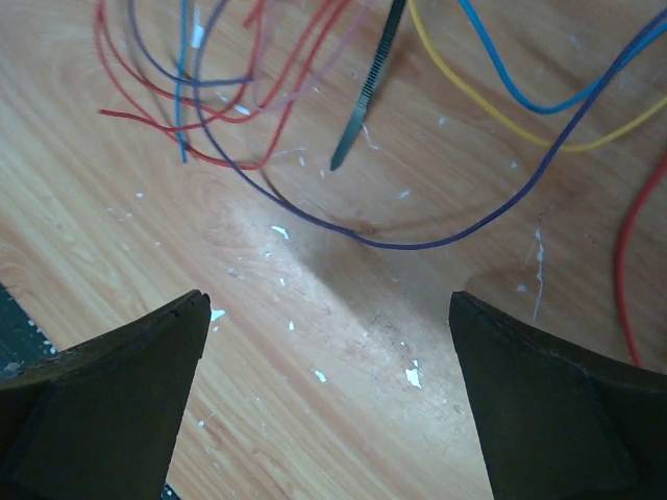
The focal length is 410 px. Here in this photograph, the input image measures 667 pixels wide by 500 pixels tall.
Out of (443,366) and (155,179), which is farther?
(155,179)

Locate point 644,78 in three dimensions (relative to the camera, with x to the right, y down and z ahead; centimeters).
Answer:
(9.4, -5.1, 12.0)

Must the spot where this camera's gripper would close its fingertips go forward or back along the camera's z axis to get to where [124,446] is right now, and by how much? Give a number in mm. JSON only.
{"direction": "back", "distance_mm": 58}

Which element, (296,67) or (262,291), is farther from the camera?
(262,291)

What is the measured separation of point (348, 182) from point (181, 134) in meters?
0.091

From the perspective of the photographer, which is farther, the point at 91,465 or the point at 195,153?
the point at 195,153

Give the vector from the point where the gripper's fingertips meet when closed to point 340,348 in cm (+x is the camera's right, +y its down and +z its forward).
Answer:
(1.1, 2.5, 3.0)

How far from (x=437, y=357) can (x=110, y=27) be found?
225 mm

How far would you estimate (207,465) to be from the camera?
8.97 inches

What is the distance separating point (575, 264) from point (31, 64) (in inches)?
11.77

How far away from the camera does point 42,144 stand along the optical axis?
24.4cm

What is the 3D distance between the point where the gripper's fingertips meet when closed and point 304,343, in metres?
0.046

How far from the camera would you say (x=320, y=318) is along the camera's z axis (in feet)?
0.595

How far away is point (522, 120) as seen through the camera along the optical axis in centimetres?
13.6

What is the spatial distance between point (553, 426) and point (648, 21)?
119 millimetres

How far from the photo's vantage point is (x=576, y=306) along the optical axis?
138mm

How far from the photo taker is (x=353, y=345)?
0.578 feet

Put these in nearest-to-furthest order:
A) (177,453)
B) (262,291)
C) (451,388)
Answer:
(451,388) < (262,291) < (177,453)

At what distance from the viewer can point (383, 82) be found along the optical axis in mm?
153

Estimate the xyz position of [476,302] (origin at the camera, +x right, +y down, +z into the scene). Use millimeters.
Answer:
(47, 18, 130)

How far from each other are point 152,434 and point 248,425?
0.114 metres

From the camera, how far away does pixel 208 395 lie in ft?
0.716

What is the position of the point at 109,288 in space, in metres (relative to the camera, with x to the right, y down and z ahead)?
(-0.130, 0.024, 0.238)

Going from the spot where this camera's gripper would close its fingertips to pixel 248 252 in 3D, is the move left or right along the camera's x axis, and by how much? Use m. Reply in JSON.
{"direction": "left", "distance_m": 0.032}

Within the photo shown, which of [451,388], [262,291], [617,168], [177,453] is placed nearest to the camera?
[617,168]

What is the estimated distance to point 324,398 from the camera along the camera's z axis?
0.614 ft

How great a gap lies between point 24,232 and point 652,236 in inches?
13.17
